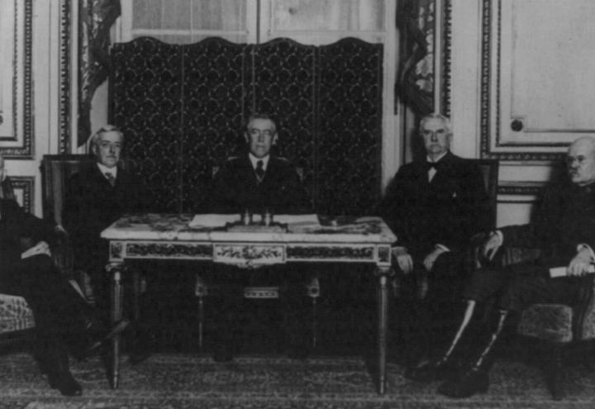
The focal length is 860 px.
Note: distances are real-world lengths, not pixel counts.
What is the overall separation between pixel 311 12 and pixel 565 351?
2618mm

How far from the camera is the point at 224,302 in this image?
416cm

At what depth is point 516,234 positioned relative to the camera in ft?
13.5

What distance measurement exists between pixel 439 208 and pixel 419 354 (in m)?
0.84

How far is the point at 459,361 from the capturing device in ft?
12.3

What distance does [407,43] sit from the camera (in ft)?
16.8

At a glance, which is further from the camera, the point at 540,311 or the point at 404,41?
the point at 404,41

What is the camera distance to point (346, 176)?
4969 millimetres

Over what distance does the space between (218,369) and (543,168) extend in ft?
7.61

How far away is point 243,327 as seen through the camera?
455cm

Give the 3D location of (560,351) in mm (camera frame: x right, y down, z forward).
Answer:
(1086, 607, 3545)

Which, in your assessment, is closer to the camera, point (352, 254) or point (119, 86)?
point (352, 254)

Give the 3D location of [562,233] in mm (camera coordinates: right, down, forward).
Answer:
(1245, 136, 4039)

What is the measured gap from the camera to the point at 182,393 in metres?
3.55

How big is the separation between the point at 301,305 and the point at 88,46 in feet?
6.49

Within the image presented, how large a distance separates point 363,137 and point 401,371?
1549 millimetres

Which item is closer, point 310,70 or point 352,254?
point 352,254

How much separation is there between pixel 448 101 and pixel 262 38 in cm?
118

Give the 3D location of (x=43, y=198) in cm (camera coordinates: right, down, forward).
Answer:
(-139, -3, 470)

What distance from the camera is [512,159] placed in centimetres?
501

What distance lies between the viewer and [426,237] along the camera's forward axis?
438 centimetres
